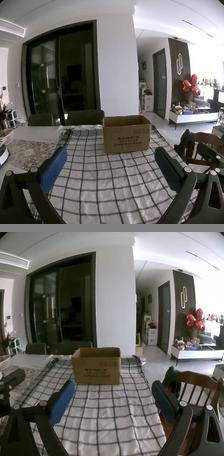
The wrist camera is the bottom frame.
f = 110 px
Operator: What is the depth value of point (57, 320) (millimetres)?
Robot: 1703
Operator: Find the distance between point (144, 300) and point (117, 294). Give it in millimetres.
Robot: 3561
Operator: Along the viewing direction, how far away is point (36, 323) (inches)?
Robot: 68.6
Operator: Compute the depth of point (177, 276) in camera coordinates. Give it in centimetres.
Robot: 185.7
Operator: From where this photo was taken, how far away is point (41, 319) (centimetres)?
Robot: 172.3
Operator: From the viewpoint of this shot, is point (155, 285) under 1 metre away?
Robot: No.
